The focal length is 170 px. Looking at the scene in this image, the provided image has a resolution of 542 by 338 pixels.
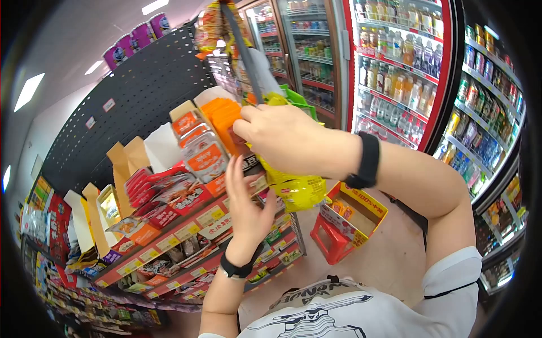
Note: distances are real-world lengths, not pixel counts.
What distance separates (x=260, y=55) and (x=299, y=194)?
0.948 ft

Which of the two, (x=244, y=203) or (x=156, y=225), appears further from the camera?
(x=156, y=225)

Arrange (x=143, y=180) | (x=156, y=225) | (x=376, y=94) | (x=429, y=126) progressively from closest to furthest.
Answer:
(x=143, y=180) → (x=156, y=225) → (x=429, y=126) → (x=376, y=94)

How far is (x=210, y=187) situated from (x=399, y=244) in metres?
1.657

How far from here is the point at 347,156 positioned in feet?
0.515

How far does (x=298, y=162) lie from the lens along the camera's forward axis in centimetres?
17.7

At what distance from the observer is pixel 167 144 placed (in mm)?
369

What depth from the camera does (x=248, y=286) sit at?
43.04 inches

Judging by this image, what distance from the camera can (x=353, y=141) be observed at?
0.514 feet

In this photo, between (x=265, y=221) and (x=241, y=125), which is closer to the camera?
(x=241, y=125)

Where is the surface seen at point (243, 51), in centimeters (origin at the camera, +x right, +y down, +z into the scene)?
(-3.9, -18.0, 22.1)

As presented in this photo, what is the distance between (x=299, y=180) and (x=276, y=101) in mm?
177

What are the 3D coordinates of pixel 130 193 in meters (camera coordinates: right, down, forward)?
(-0.273, 0.050, 0.259)

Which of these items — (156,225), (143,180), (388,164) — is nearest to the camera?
(388,164)

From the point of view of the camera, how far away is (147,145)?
35.2 cm

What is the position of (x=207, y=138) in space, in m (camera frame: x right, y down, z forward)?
(-0.114, -0.055, 0.304)

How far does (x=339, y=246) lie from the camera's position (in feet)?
3.086

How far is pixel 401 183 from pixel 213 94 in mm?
459

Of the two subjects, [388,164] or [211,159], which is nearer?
[388,164]

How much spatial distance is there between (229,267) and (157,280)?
43.3cm

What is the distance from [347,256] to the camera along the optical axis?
117.4 cm

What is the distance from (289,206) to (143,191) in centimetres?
32.5

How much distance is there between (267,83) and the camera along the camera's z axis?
0.263 meters
